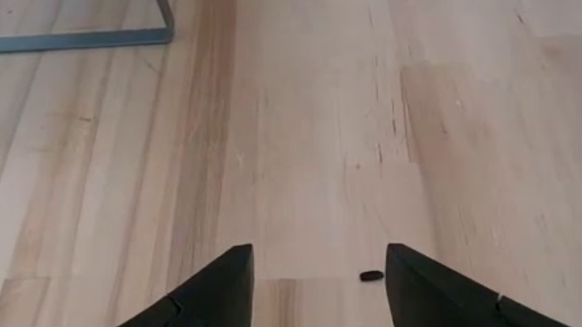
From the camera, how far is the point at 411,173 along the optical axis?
0.791 ft

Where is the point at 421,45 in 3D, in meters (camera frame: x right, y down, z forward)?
(0.088, -0.079, 0.293)

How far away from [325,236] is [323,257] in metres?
0.012

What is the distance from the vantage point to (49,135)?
0.274 metres

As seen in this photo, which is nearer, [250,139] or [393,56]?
[250,139]

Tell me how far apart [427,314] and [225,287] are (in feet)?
0.129

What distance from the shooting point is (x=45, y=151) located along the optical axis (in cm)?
26.8

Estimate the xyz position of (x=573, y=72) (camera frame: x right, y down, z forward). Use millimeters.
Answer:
(177, -57, 271)

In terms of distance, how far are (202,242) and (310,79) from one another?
0.129m

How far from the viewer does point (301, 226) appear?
22.8 centimetres

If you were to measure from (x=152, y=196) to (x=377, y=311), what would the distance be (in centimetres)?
14.0

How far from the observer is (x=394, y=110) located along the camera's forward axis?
26.5 cm

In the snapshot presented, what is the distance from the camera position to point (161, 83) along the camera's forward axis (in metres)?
0.291

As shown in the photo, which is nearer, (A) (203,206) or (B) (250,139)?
(A) (203,206)

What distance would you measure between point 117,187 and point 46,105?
0.303 ft

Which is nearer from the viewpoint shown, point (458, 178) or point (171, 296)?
point (171, 296)

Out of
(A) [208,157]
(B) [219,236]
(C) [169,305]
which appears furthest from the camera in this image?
(A) [208,157]

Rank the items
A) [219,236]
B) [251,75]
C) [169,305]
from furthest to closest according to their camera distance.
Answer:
[251,75] > [219,236] > [169,305]

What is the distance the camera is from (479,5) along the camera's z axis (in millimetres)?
308

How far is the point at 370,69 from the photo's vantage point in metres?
0.284

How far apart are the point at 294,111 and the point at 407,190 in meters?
0.085

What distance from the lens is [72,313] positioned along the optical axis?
0.211 meters

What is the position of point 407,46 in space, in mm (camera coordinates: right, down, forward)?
(78, -79, 293)
